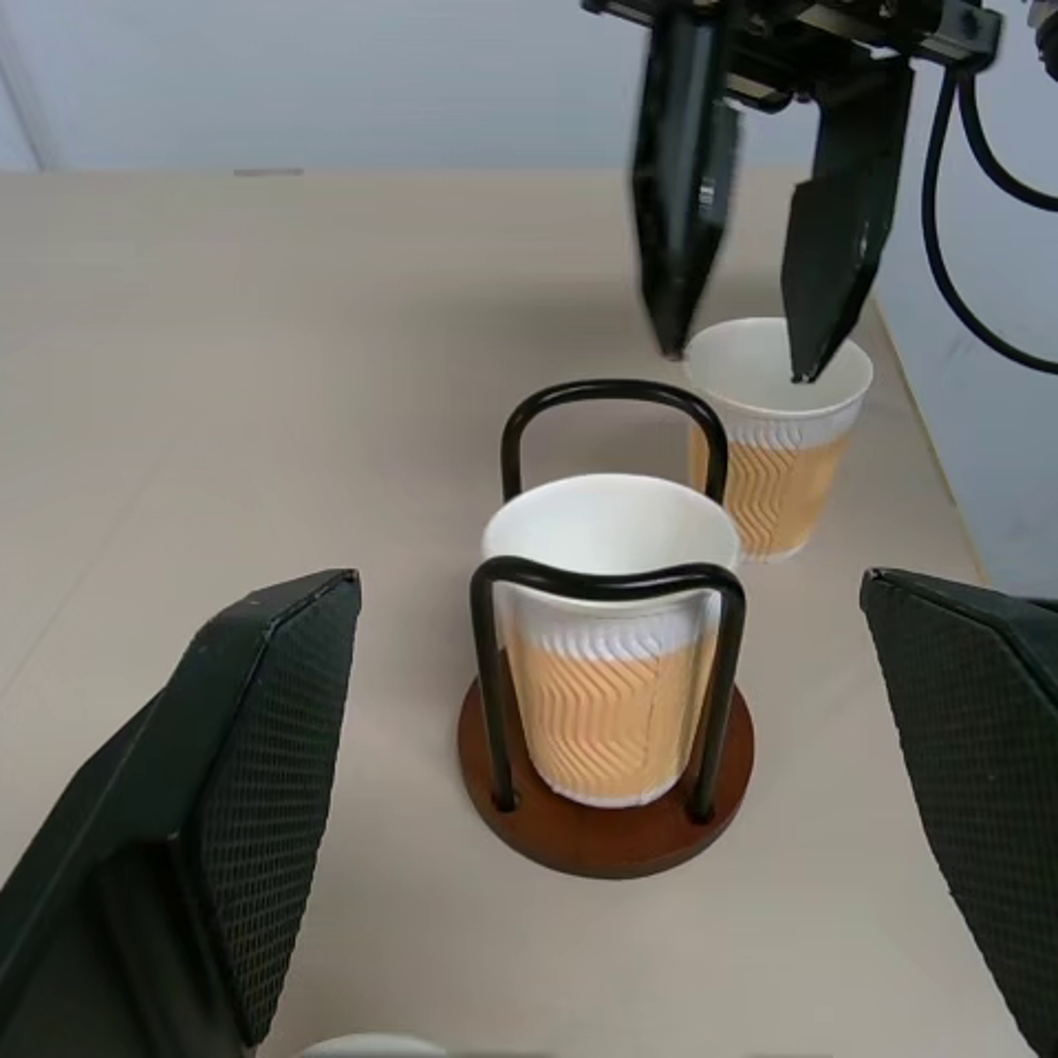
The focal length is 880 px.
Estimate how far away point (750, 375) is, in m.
0.360
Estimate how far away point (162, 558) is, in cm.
39.3
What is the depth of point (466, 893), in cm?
27.8
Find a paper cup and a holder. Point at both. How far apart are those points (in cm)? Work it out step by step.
Paper cup: at (787, 430), depth ≈ 32.4 cm
Holder: at (576, 838), depth ≈ 27.7 cm
Difference in the image plane ≈ 15.8 cm
Depth difference = 32.4 − 27.7 = 4.7 cm
Straight-line distance = √(difference in the image plane² + depth difference²) = √(15.8² + 4.7²) = 16.5 cm
